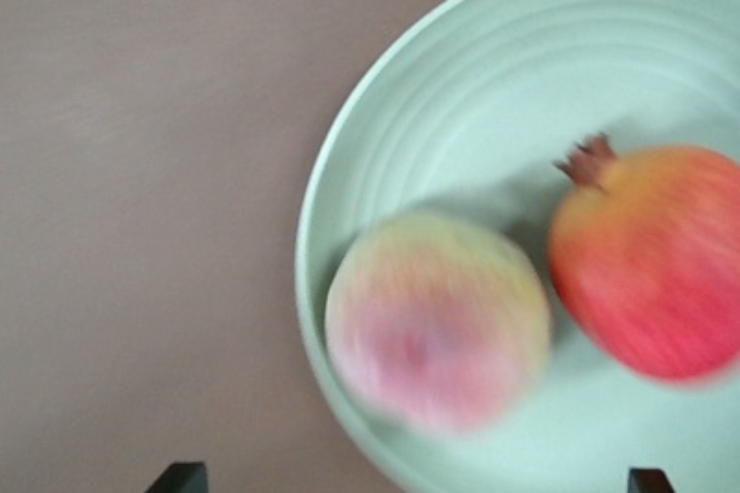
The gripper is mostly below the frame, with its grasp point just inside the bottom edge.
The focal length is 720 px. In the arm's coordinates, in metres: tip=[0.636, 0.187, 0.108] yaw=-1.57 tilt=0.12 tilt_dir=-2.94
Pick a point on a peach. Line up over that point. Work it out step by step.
Peach: pixel (437, 313)
Spot straight below the gripper: (430, 378)
Gap right in the image ≈ 0.002 m
Gap up in the image ≈ 0.020 m
Image right, in the arm's axes = (cos(yaw), sin(yaw)) = (cos(-1.57), sin(-1.57)) = (0.001, -1.000)
Image up, in the arm's axes = (-sin(yaw), cos(yaw)) = (1.000, 0.001)
Move = gap right × image right + gap up × image up = 0.002 × (0.001, -1.000) + 0.020 × (1.000, 0.001) = (0.020, -0.002) m
Goal = tip + move = (0.636, 0.187) + (0.020, -0.002) = (0.656, 0.185) m
Length of the move = √(0.020² + (-0.002)²) = 0.02010 m
Lined up to begin with (within 0.02 m)? 0.02010 ≥ 0.02, so no
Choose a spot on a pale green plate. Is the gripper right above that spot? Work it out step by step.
Pale green plate: pixel (634, 45)
Spot straight below the gripper: (430, 378)
Gap right in the image ≈ 0.074 m
Gap up in the image ≈ 0.098 m
Image right, in the arm's axes = (cos(yaw), sin(yaw)) = (cos(-1.57), sin(-1.57)) = (0.001, -1.000)
Image up, in the arm's axes = (-sin(yaw), cos(yaw)) = (1.000, 0.001)
Move = gap right × image right + gap up × image up = 0.074 × (0.001, -1.000) + 0.098 × (1.000, 0.001) = (0.098, -0.074) m
Goal = tip + move = (0.636, 0.187) + (0.098, -0.074) = (0.734, 0.113) m
Length of the move = √(0.098² + (-0.074)²) = 0.123 m
Lined up (within 0.02 m)? 0.123 ≥ 0.02, so no
